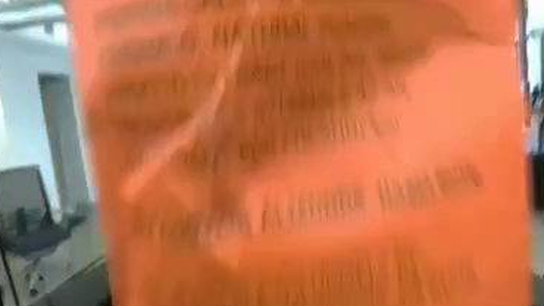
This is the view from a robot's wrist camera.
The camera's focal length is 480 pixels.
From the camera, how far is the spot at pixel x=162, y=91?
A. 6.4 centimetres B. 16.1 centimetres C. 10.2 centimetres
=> A.
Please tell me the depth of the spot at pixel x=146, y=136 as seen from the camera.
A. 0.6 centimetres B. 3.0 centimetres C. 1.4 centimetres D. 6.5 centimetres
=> D.
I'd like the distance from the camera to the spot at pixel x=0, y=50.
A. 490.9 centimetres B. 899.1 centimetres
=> A.
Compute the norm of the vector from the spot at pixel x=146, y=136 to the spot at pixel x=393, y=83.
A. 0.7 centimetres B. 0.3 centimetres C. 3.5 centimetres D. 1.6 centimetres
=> C.
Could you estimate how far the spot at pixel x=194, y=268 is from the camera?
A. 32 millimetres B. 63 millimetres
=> B.
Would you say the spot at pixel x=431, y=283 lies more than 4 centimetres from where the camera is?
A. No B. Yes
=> B.
